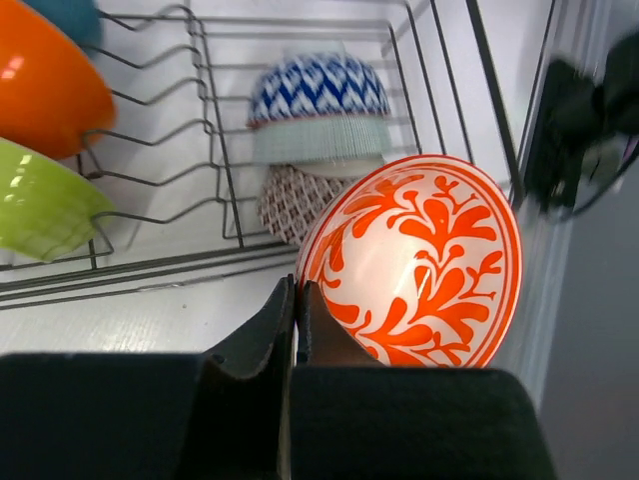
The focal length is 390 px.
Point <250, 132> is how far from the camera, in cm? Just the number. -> 36.2
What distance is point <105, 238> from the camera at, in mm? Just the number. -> 291
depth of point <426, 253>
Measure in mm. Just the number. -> 193
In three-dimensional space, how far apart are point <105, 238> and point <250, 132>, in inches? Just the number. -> 6.1
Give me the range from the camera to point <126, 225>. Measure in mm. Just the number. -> 319
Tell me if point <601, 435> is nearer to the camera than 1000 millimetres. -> yep
